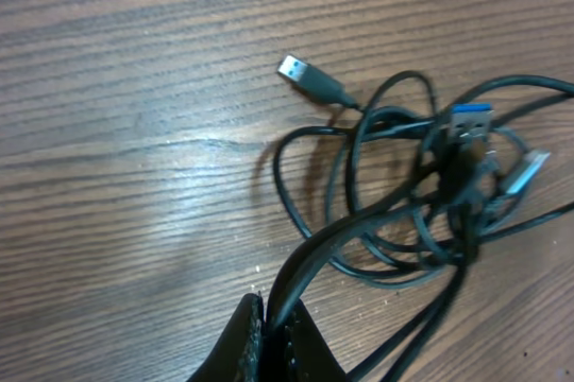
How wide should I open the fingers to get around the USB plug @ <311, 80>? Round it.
2 cm.
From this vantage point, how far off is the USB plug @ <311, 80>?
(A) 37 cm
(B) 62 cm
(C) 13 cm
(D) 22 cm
(D) 22 cm
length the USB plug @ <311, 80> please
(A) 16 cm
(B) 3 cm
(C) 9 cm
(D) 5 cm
(D) 5 cm
